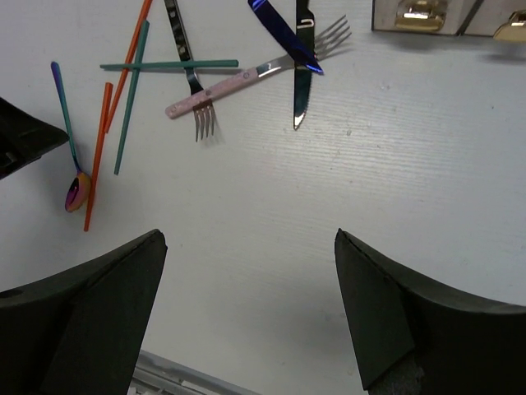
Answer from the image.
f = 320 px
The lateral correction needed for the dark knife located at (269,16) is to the right.
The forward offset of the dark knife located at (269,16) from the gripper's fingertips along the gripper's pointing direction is twenty-nine centimetres.
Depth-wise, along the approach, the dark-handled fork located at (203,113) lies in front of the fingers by twenty-two centimetres.
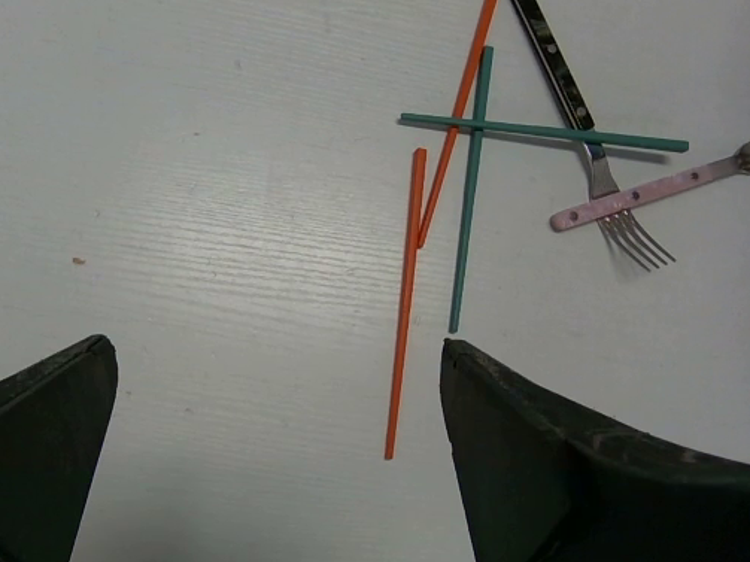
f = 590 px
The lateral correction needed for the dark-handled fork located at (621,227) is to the right.
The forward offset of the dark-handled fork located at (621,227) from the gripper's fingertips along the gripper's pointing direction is nineteen centimetres.
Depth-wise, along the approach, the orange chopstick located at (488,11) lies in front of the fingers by thirty centimetres.
